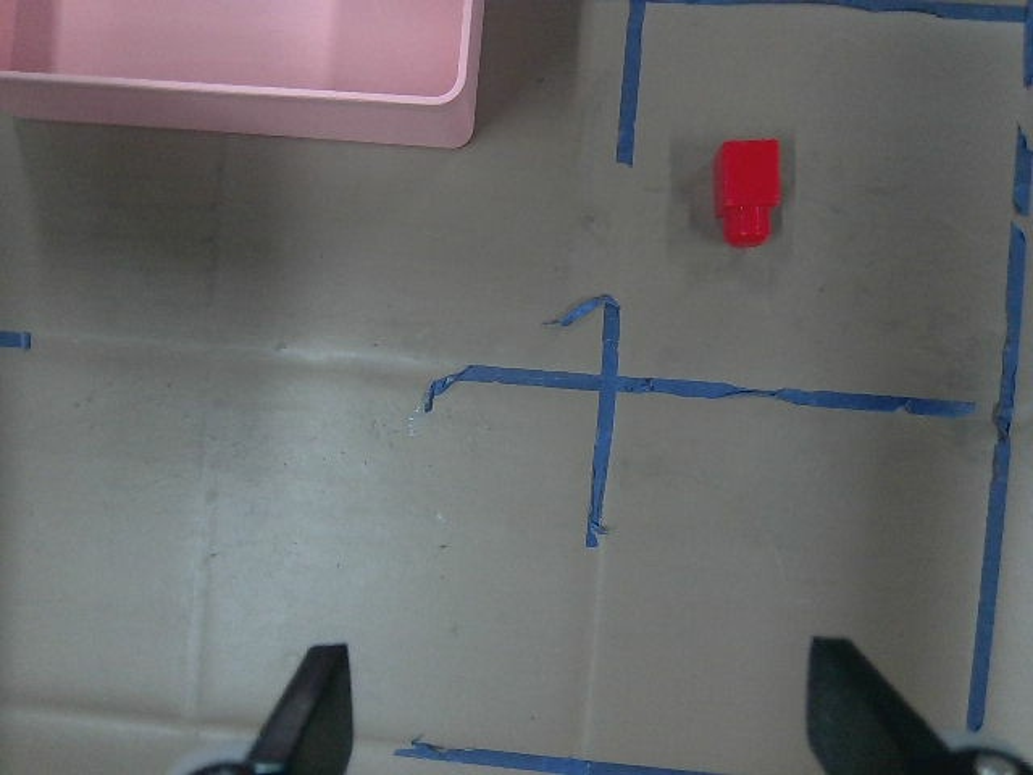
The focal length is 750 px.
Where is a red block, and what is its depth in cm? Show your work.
Position in the image: (748, 186)
Edge pixels: (748, 141), (748, 246)
Apparent span = 246 − 141 = 105 px
Actual span ≈ 5.9 cm
Depth = focal length × actual span ÷ apparent span = 750 × 5.9 ÷ 105 = 42.1 cm
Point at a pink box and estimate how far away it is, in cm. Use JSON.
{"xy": [375, 71], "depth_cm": 46.5}
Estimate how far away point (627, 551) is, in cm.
46.6
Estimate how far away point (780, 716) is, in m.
0.463
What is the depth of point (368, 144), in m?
0.469
